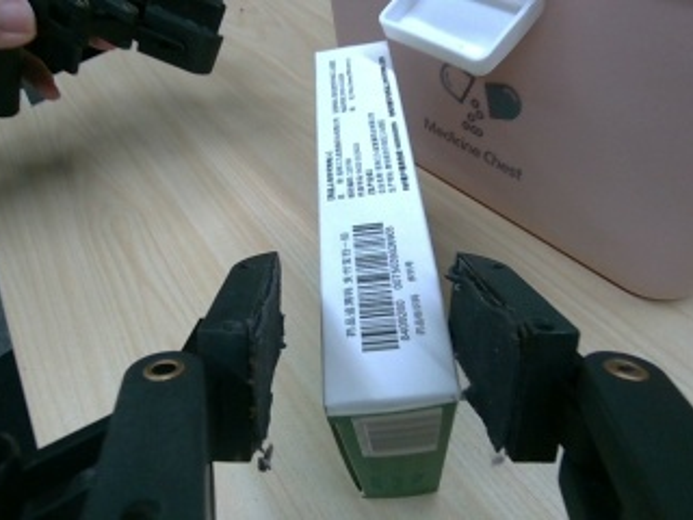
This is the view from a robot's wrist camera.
Behind the box near (373, 217), at a greater camera distance, sits the spot at pixel (237, 196), by 14.2 centimetres.
Of the spot at pixel (356, 131) and the spot at pixel (613, 328), the one sitting further away is the spot at pixel (613, 328).
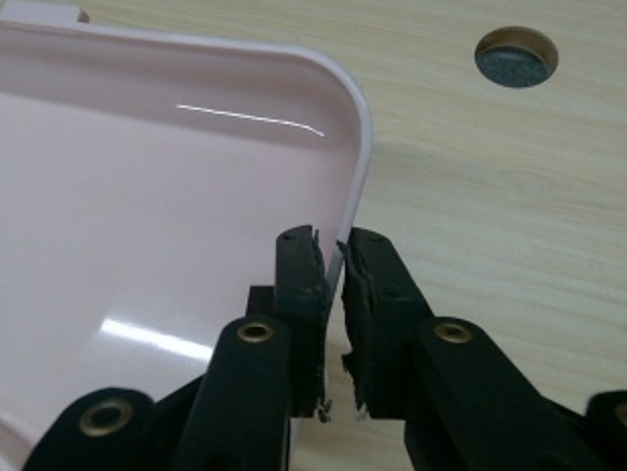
Behind the spot at pixel (394, 329), at a greater camera distance, sits the spot at pixel (520, 153), by 18.8 centimetres.
Of the spot at pixel (350, 407) and the spot at pixel (540, 130), the one sitting further away is the spot at pixel (540, 130).
